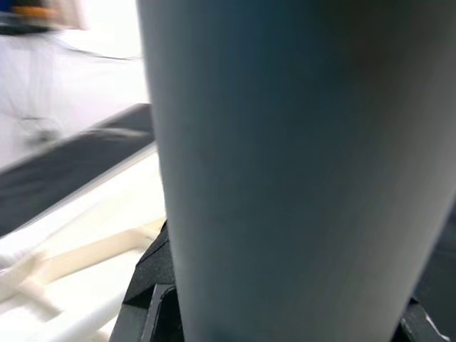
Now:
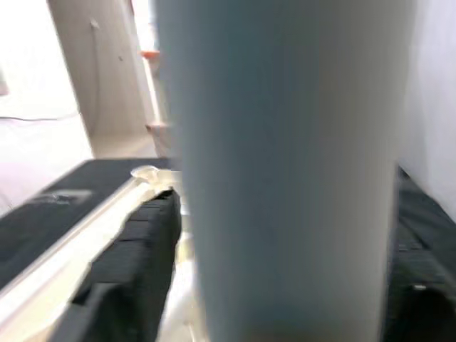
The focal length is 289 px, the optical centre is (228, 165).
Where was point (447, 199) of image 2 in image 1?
out of view
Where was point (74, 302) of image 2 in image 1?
on the gripper
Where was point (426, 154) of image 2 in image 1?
out of view
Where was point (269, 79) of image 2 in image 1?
out of view
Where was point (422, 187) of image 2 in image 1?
out of view
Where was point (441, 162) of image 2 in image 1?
out of view
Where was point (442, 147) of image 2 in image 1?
out of view
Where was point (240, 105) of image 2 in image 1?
out of view
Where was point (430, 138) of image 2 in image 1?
out of view
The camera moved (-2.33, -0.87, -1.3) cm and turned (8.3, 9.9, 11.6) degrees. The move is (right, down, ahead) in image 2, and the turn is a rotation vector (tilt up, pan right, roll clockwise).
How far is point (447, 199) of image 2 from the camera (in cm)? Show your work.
Same point in image 1: out of view, so can't triangulate
Depth by eye ≈ 41.4 cm
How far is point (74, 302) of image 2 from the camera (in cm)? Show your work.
Same point in image 1: it moves with the camera, so can't triangulate
Depth by eye ≈ 6.0 cm
